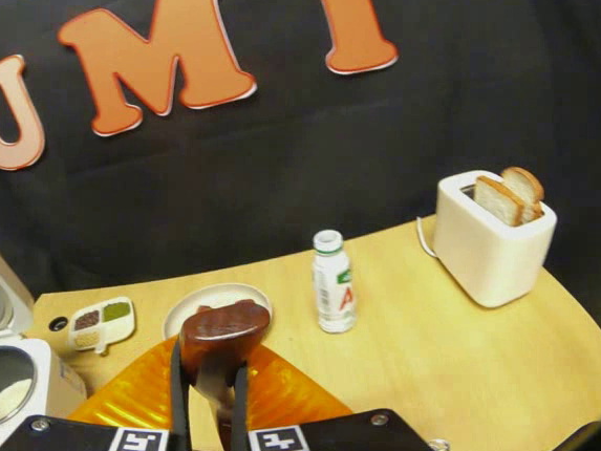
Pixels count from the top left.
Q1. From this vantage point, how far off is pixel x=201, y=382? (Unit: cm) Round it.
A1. Looks like 11 cm.

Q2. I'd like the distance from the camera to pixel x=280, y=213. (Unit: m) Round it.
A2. It's 0.81 m away.

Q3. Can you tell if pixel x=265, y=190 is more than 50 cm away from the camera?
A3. Yes

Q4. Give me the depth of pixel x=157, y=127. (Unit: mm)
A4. Approximately 639 mm.

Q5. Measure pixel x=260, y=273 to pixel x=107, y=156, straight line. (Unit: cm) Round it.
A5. They're about 47 cm apart.

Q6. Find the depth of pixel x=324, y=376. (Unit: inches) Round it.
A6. Depth: 18 in.

